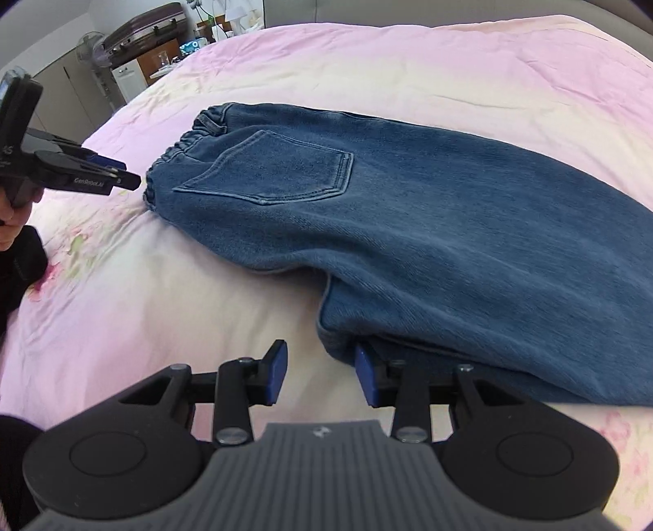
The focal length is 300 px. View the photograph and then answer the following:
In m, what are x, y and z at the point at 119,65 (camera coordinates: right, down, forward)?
(-1.243, -1.277, 1.177)

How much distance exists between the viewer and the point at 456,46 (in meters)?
0.45

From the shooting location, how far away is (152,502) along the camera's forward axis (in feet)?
0.11

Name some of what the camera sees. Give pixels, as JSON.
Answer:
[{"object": "jeans", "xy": [449, 229]}]

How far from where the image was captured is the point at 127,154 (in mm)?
418

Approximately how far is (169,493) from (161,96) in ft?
2.59

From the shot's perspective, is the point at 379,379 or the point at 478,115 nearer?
the point at 379,379

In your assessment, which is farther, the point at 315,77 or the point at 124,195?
the point at 315,77

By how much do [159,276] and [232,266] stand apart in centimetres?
7.5

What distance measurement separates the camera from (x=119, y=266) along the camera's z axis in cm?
25.1

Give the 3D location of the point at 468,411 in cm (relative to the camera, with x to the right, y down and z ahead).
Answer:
(3.6, 3.3, 6.4)

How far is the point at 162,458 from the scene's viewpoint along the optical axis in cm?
4.5

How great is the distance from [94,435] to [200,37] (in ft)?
6.17

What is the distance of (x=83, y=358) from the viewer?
0.20m

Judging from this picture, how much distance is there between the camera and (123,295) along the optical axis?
228mm

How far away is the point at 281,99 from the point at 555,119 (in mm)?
403

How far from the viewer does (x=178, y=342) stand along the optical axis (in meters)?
0.19
